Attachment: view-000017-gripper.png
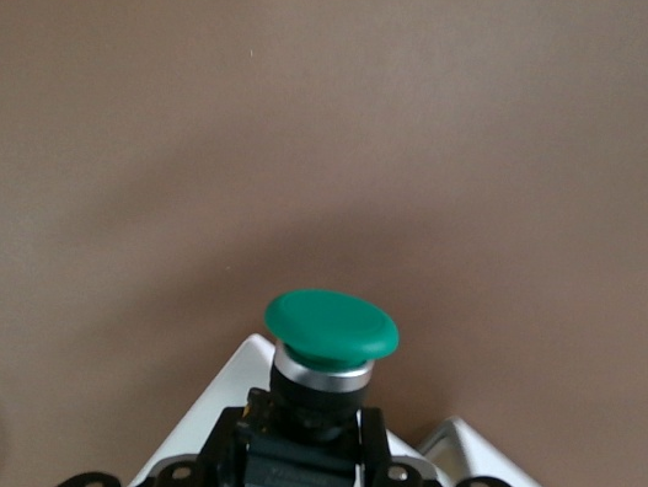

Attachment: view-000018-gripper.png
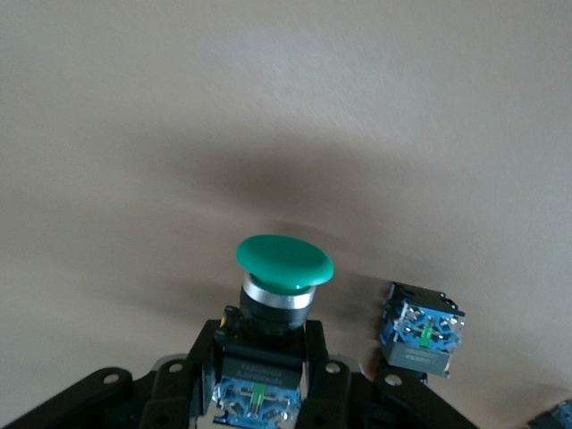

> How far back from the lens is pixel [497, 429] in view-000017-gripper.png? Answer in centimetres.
39.7
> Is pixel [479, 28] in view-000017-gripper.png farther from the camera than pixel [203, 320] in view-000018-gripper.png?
yes
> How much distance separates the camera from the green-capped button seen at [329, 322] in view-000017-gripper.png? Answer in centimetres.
13.5
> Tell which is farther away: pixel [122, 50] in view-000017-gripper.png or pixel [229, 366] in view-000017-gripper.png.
pixel [122, 50] in view-000017-gripper.png
